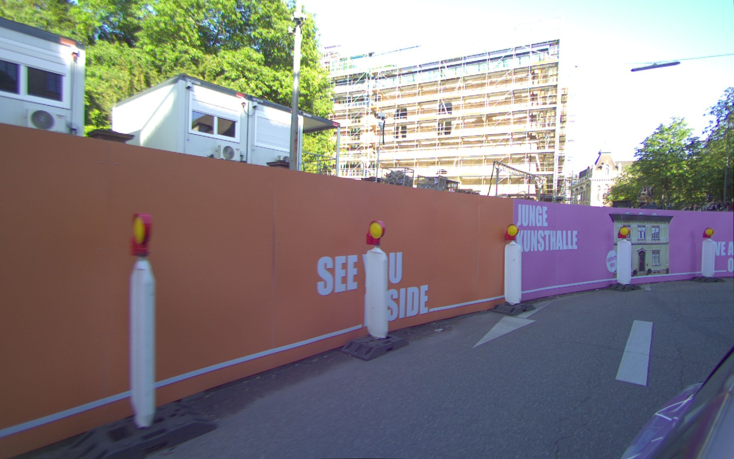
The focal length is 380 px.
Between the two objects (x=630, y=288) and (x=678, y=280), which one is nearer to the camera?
(x=630, y=288)

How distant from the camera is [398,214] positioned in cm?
533

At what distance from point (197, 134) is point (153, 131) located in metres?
2.04

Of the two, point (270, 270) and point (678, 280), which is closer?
point (270, 270)

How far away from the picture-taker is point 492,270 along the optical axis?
6798mm

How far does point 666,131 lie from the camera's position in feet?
125

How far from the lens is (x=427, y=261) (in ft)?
18.7

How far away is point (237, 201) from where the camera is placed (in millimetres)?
3529

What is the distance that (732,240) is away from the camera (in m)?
11.7

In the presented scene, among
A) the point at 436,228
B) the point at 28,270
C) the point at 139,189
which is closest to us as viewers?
the point at 28,270

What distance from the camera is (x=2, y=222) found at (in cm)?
224

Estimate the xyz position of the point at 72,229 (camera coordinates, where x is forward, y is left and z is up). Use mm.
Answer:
(2538, 1938, -27)

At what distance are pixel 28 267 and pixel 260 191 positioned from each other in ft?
6.00

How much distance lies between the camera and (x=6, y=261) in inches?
89.2

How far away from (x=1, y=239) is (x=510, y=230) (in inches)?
268

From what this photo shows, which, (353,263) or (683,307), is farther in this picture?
(683,307)

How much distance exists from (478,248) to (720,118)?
30.2 meters

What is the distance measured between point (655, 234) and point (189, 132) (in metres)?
14.1

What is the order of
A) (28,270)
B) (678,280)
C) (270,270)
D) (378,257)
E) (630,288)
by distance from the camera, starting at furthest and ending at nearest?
(678,280) → (630,288) → (378,257) → (270,270) → (28,270)

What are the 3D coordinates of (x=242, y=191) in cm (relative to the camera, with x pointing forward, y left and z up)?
(356, 112, 30)

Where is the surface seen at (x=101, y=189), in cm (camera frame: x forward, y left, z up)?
(266, 183, 24)

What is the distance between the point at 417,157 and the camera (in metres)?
42.6

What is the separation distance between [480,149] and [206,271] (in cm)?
4035
